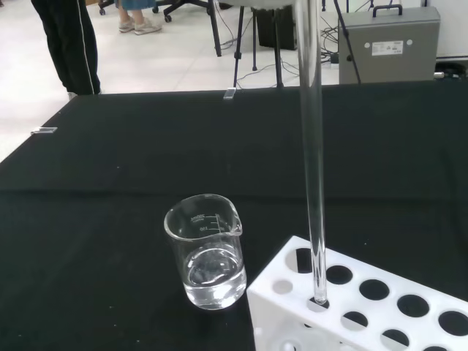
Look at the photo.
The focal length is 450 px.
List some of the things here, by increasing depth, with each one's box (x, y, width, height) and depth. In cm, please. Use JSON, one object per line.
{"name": "white test tube rack", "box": [247, 236, 221, 115], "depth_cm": 40.8}
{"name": "glass beaker", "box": [164, 195, 82, 114], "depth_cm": 46.8}
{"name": "gray metal case", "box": [339, 7, 101, 76], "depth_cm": 212.5}
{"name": "black box", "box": [255, 6, 42, 44], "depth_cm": 300.6}

